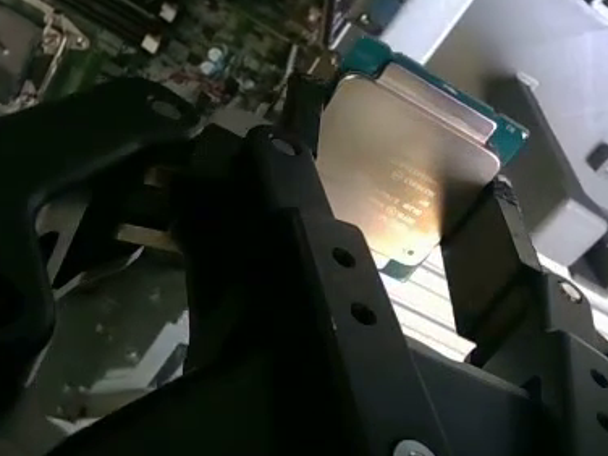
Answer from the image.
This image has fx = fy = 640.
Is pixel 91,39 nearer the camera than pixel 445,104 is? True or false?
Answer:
False.
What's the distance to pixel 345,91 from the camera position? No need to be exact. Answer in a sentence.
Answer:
I'd estimate 134 mm.
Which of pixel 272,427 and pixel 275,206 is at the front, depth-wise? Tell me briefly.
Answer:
pixel 272,427
